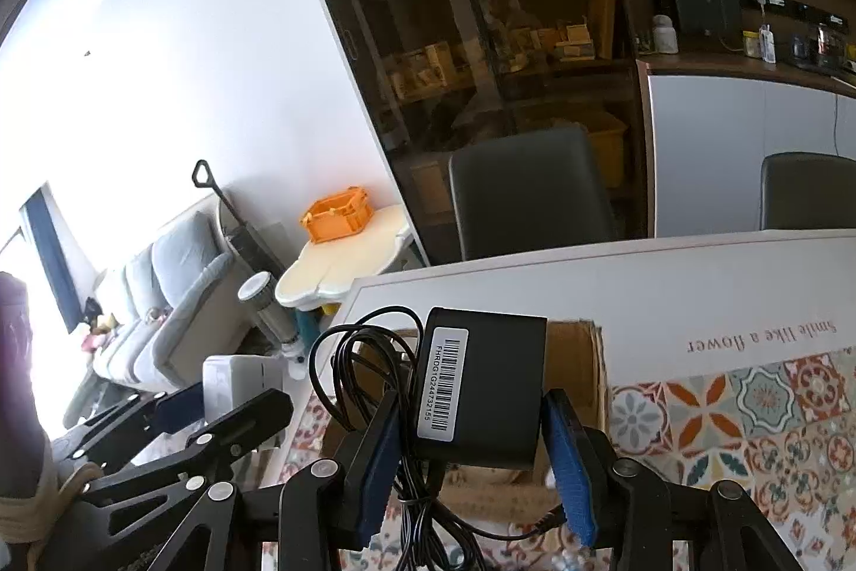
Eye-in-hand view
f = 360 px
- Can you tell whether the black power adapter near (480, 365) is broader than 7 cm?
A: No B: Yes
- A
- What's the z-distance of the black power adapter near (480, 365) from the camera?
A: 7.1 cm B: 4.4 cm C: 11.4 cm D: 18.5 cm
- C
- distance camera the large cardboard box near (473, 492)
A: 14.6 cm B: 40.1 cm C: 24.2 cm D: 66.5 cm
- C
